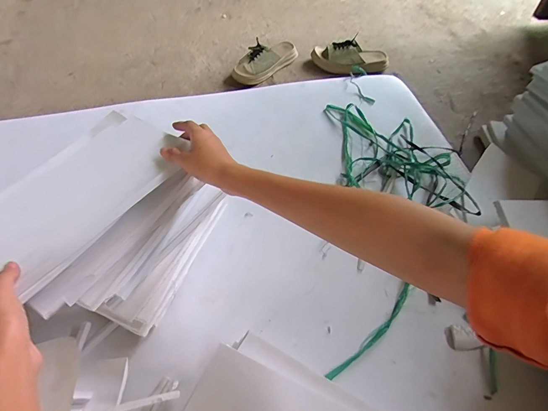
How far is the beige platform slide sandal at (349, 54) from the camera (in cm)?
105.3
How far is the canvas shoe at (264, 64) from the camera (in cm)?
104.6
